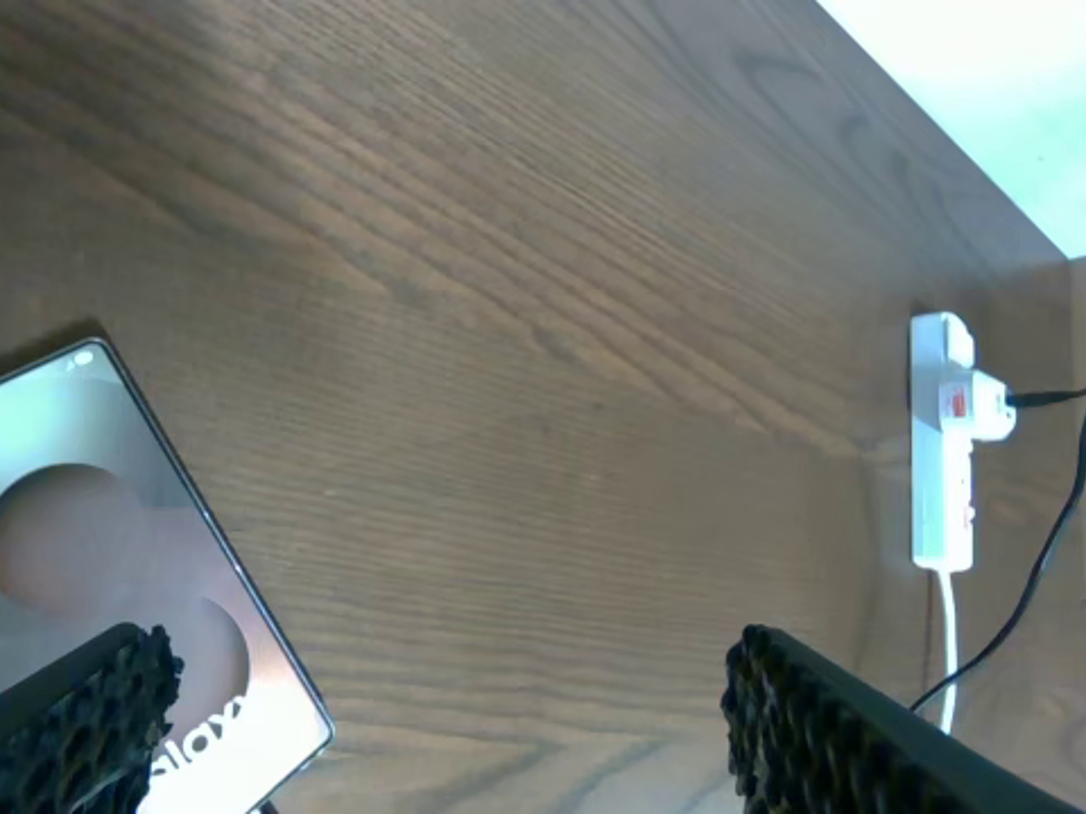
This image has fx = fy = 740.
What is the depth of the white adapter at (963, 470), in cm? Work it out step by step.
Actual size ≈ 19.9 cm
Opposite edges: (961, 319), (965, 568)
Apparent size = √((965 - 961)² + (568 - 319)²) = 249 px
Distance = focal length × actual size / apparent size = 740 × 19.9 / 249 = 59.1 cm
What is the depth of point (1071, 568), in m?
0.806
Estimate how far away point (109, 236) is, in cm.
24.2
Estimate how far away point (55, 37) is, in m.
0.238
